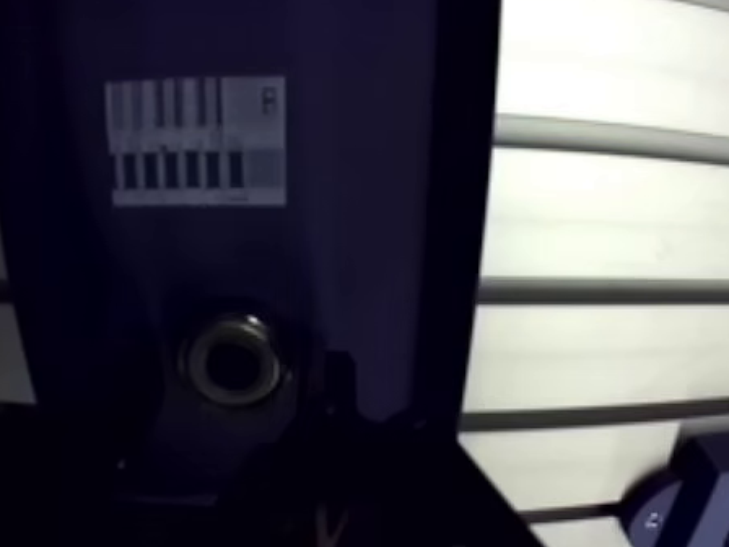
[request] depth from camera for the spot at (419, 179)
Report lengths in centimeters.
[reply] 16.9 cm.
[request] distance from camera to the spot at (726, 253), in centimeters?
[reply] 18.8 cm.
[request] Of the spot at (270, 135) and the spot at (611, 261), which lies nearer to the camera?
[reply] The spot at (270, 135).
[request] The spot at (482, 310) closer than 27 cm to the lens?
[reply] Yes.
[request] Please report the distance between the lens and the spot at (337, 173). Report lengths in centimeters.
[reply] 16.8 cm.
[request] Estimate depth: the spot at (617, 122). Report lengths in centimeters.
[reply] 17.0 cm.
